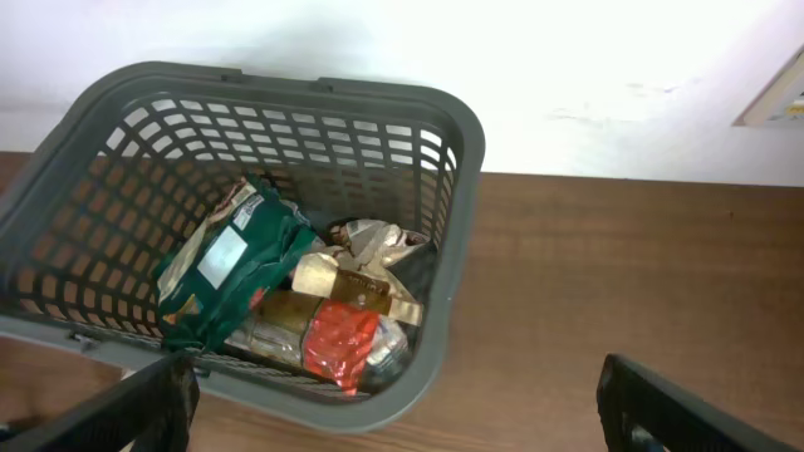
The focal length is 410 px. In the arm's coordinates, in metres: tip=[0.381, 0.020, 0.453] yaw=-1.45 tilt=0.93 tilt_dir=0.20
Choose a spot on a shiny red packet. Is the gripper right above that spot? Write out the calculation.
Shiny red packet: at (339, 338)
Going straight down, the gripper lands at: (434, 432)
Gap right in the picture: about -0.099 m
Gap up in the picture: about 0.089 m
Picture right, in the arm's axes = (cos(yaw), sin(yaw)) = (cos(-1.45), sin(-1.45)) = (0.121, -0.993)
Picture up, in the arm's axes = (-sin(yaw), cos(yaw)) = (0.993, 0.121)
Move = gap right * picture right + gap up * picture up = -0.099 * (0.121, -0.993) + 0.089 * (0.993, 0.121) = (0.076, 0.109) m
New position = tip + move = (0.381, 0.020) + (0.076, 0.109) = (0.457, 0.129) m
Distance to move = sqrt(0.076^2 + 0.109^2) = 0.133 m
Lined up (within 0.02 m)? 0.133 >= 0.02, so no
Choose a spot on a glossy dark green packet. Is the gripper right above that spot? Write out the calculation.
Glossy dark green packet: at (246, 245)
Going straight down, the gripper lands at: (434, 432)
Gap right in the picture: about -0.195 m
Gap up in the picture: about 0.175 m
Picture right, in the arm's axes = (cos(yaw), sin(yaw)) = (cos(-1.45), sin(-1.45)) = (0.121, -0.993)
Picture up, in the arm's axes = (-sin(yaw), cos(yaw)) = (0.993, 0.121)
Move = gap right * picture right + gap up * picture up = -0.195 * (0.121, -0.993) + 0.175 * (0.993, 0.121) = (0.150, 0.215) m
New position = tip + move = (0.381, 0.020) + (0.150, 0.215) = (0.531, 0.235) m
Distance to move = sqrt(0.150^2 + 0.215^2) = 0.262 m
Lined up (within 0.02 m)? 0.262 >= 0.02, so no
